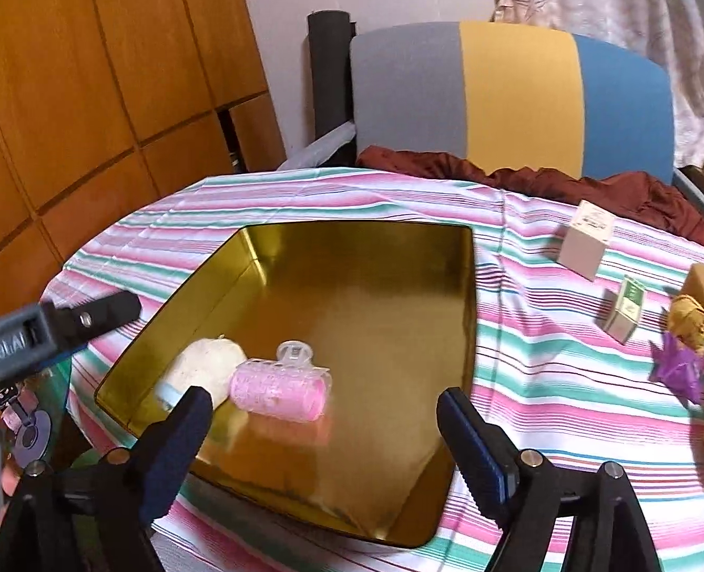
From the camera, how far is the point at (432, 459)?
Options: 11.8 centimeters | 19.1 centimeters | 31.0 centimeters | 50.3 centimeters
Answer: 19.1 centimeters
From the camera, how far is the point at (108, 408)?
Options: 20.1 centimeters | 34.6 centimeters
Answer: 20.1 centimeters
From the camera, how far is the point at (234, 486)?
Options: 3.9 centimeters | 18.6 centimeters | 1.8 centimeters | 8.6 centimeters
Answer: 18.6 centimeters
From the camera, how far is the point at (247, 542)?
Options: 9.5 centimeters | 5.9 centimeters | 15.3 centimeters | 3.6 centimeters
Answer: 15.3 centimeters
